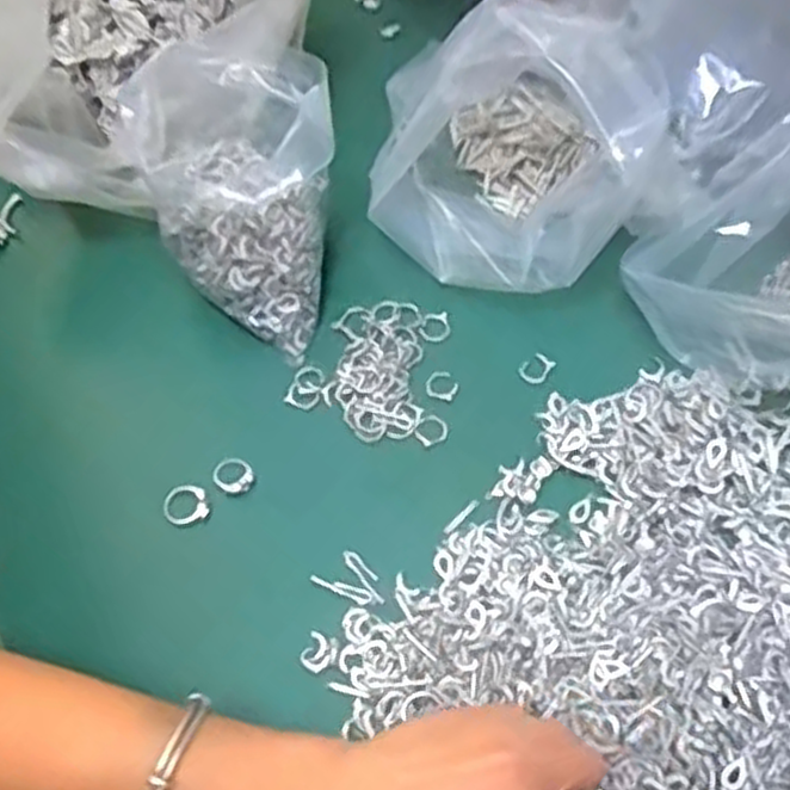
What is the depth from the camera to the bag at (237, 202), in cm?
48.3
